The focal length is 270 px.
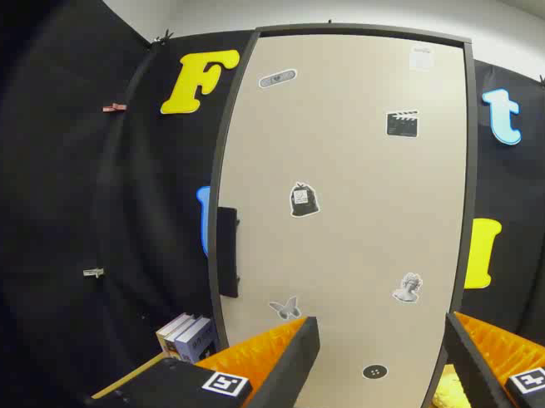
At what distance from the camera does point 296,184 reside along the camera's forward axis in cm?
37.5

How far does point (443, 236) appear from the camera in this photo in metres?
0.317

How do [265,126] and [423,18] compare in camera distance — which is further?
[423,18]

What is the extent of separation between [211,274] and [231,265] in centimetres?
4.6

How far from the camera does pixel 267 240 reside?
0.388 m

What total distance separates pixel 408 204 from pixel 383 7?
1.278m

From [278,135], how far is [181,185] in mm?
681

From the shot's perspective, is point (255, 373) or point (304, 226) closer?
point (255, 373)

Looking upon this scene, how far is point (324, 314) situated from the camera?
14.47 inches

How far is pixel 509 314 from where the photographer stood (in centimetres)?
82.4

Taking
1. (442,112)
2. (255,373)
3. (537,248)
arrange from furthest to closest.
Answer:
(537,248) > (442,112) > (255,373)

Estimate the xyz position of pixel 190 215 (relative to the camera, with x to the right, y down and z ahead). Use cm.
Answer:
(-30.3, 4.6, 96.0)

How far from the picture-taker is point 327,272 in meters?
0.364

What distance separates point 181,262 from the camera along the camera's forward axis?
967 mm

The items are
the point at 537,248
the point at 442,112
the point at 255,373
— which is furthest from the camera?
the point at 537,248

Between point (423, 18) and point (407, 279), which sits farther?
point (423, 18)

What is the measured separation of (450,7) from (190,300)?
196.7cm

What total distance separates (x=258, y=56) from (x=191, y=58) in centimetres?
81.1

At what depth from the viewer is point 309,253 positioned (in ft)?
1.217

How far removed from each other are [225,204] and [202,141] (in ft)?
2.098

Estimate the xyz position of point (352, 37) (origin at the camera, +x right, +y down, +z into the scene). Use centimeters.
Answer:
(9.7, -30.9, 35.3)

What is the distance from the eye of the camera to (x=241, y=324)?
0.410 meters

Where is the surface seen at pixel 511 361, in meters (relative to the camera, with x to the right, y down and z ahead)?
(0.083, 0.076, 0.058)
